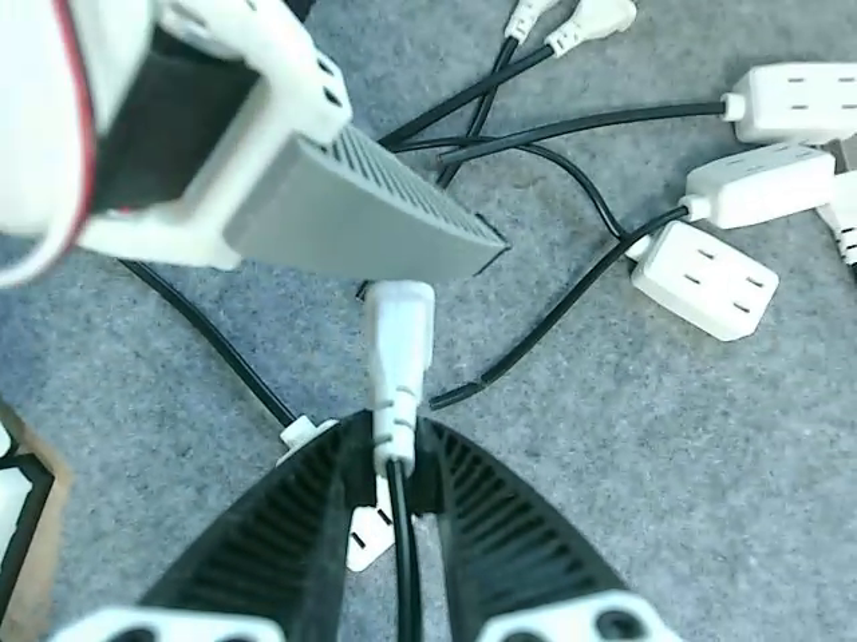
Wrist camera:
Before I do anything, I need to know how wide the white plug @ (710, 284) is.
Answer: About 0.035 m across.
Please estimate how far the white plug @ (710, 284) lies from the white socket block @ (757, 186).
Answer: Around 0.044 m.
